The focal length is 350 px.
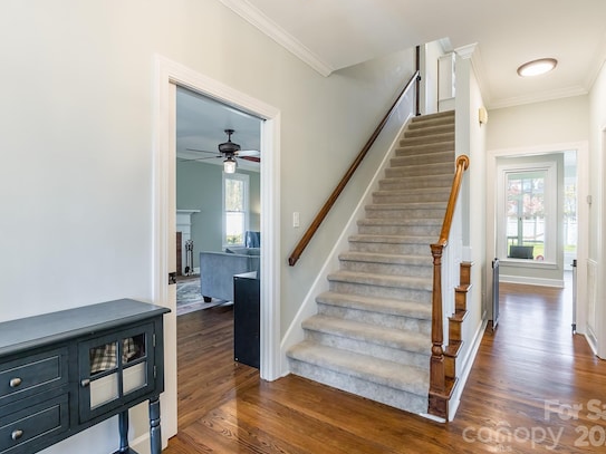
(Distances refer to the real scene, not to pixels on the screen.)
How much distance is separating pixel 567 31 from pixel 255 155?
16.8ft

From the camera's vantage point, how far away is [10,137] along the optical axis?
4.24ft

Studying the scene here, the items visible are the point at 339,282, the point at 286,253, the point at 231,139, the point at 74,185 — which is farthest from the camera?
the point at 231,139

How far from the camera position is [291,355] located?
108 inches

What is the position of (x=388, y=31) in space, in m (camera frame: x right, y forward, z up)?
(0.64, 2.60, 1.47)

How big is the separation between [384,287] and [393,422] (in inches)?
46.7

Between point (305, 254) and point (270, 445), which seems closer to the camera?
point (270, 445)

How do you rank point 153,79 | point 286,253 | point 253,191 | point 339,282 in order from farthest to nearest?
point 253,191 > point 339,282 > point 286,253 > point 153,79

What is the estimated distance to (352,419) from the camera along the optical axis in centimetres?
216

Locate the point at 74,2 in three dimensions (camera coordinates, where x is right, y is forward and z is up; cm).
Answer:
(-96, 145, 94)

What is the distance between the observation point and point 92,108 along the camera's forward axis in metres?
1.53

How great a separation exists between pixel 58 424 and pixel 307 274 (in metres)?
2.12

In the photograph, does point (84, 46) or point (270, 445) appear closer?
point (84, 46)

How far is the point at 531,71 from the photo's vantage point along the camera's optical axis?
3.40 meters

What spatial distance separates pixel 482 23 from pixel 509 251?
5.80m

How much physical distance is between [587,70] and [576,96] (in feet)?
1.90

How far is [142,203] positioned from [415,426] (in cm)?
202

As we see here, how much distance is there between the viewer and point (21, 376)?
1.08 meters

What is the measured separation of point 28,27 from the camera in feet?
4.37

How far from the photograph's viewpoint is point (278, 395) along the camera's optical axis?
2453 millimetres

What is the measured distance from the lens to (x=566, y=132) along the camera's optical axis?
13.0 ft

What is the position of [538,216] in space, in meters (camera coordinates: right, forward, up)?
(4.66, 6.87, 0.20)
